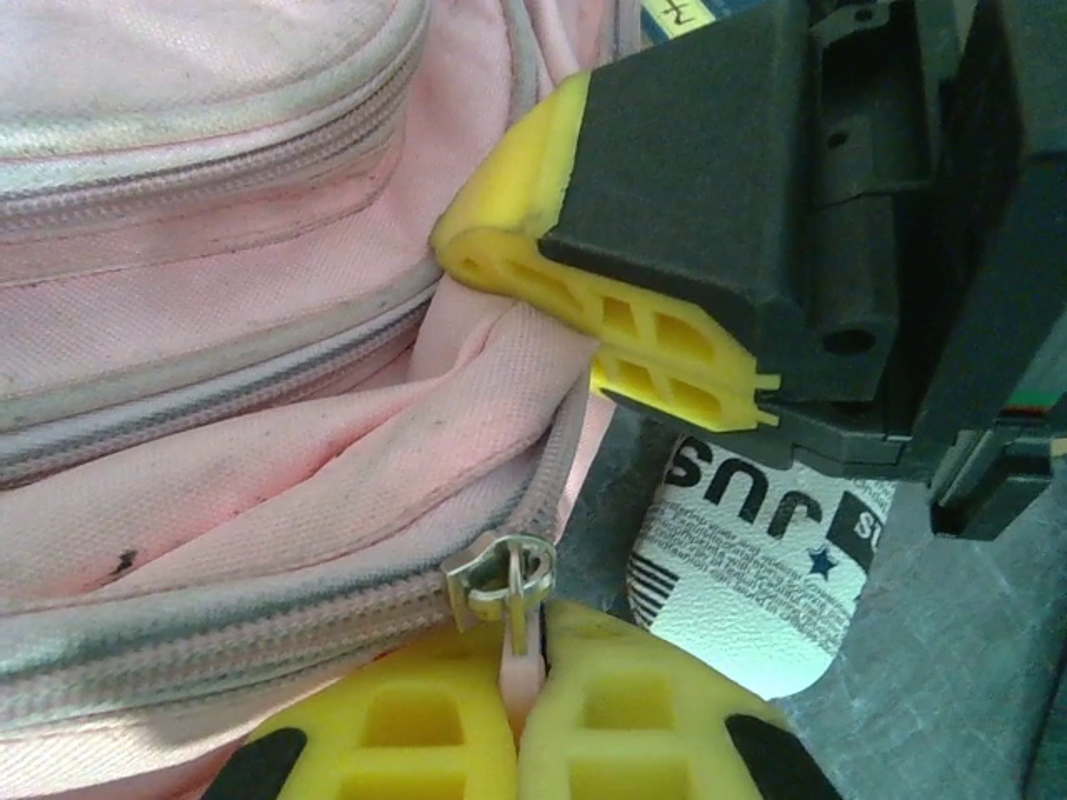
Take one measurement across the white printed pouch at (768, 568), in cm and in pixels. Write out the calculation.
Real size ~ 5.9 cm
Endpoints: (643, 524), (858, 601)
Apparent size = sqrt((858 - 643)**2 + (601 - 524)**2) = 228 px
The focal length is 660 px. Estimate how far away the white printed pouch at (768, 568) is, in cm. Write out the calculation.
Distance from the camera = focal length * real size / apparent size = 660 * 5.9 / 228 = 17.1 cm
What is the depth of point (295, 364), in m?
0.115
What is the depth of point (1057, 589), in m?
0.235
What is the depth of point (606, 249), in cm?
8.6
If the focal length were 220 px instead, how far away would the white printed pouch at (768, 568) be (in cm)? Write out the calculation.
Distance from the camera = focal length * real size / apparent size = 220 * 5.9 / 228 = 5.7 cm
